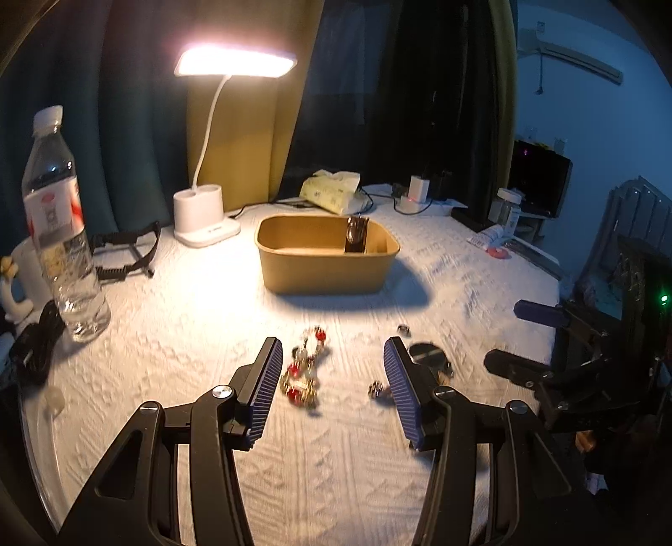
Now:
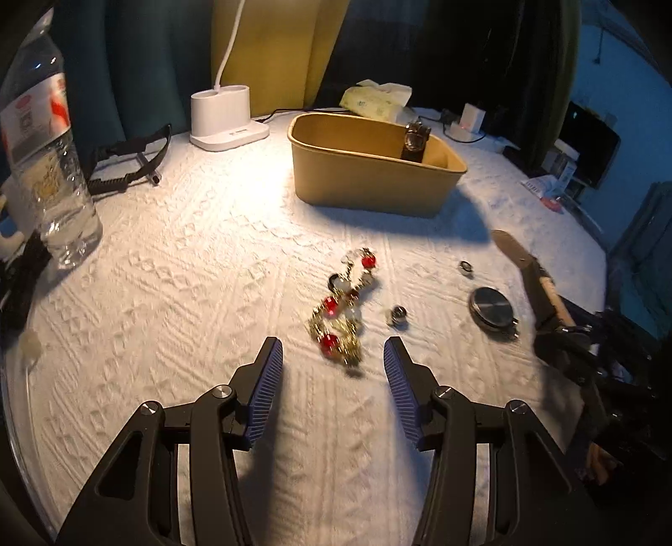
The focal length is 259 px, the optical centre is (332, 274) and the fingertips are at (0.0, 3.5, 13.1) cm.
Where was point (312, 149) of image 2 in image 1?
[274, 253]
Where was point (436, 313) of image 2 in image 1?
[377, 368]
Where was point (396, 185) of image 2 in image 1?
[342, 273]
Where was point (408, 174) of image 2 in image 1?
[350, 263]
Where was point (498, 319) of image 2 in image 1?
[430, 364]
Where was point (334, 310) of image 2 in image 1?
[296, 373]
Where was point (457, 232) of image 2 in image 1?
[397, 301]
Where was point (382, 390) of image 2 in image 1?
[336, 425]
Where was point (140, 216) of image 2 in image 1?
[142, 304]
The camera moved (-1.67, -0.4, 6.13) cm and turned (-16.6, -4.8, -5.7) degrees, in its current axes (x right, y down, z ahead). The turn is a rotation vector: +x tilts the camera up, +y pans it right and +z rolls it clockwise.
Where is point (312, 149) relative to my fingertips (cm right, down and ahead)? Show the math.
Same point in image 1: (274, 253)
Lens distortion: too large to triangulate
Estimated depth ≈ 17.6 cm
Right of the camera ≈ -1.5 cm
Down from the camera ≈ -9.3 cm
From the fingertips = (right, down, depth) − fingertips = (-1.5, -9.3, 17.6) − (0.0, 3.5, 13.1) = (-1.5, -12.8, 4.5) cm
Between the fingers? no
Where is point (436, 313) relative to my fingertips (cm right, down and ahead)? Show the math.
Same point in image 1: (377, 368)
Lens distortion: too large to triangulate
Estimated depth ≈ 16.1 cm
Right of the camera ≈ 6.9 cm
Down from the camera ≈ 2.6 cm
From the fingertips = (right, down, depth) − fingertips = (6.9, 2.6, 16.1) − (0.0, 3.5, 13.1) = (6.9, -0.9, 3.0) cm
Between the fingers? no
